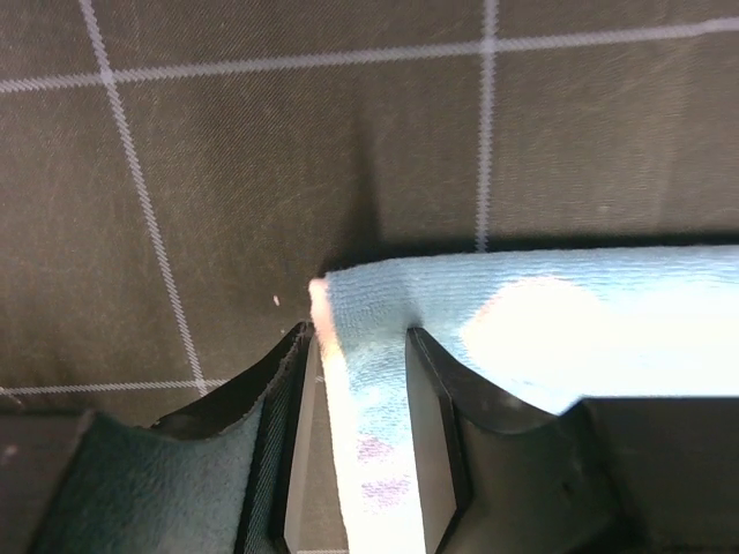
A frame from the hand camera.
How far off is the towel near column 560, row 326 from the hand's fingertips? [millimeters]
67

